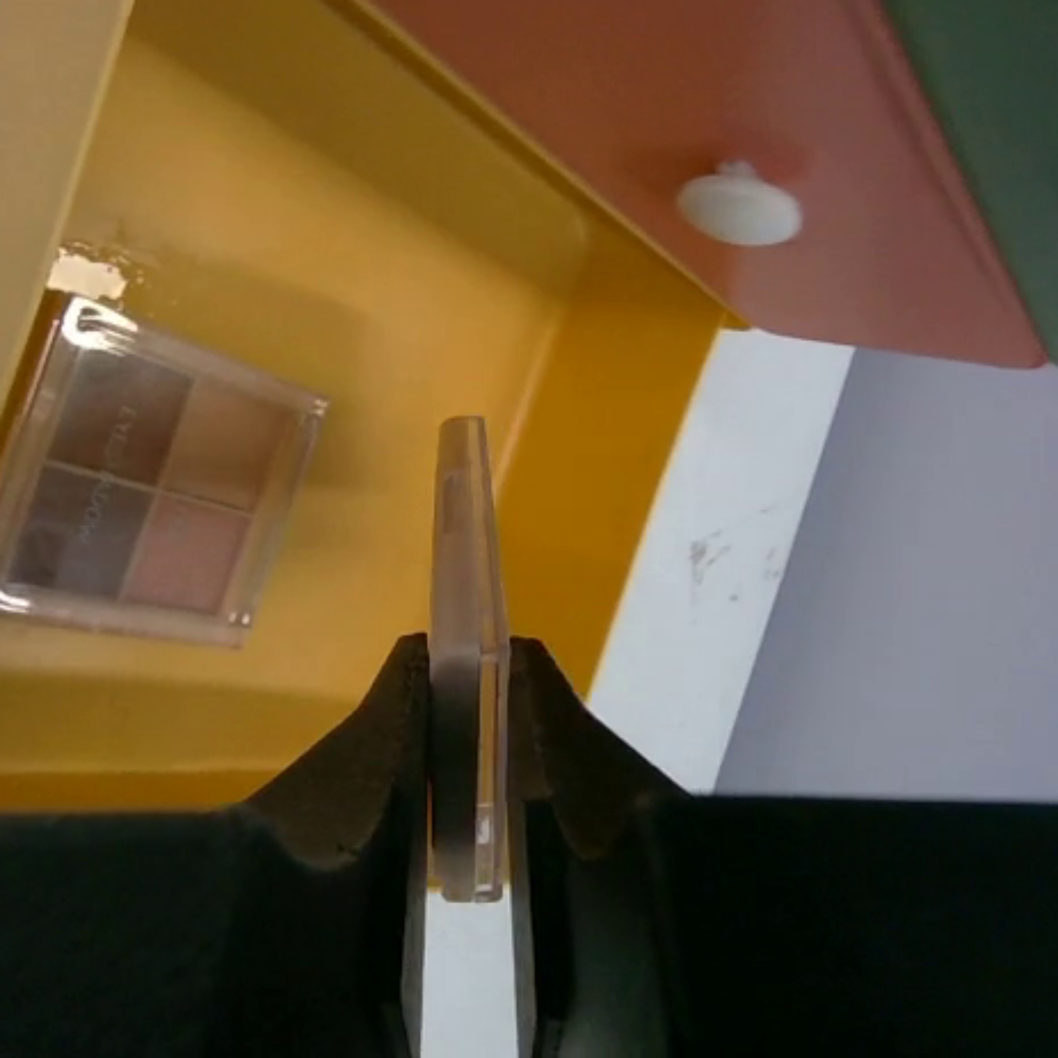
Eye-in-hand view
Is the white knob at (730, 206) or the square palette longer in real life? the square palette
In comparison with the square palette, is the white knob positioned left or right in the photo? right
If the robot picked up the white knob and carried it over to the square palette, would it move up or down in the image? down
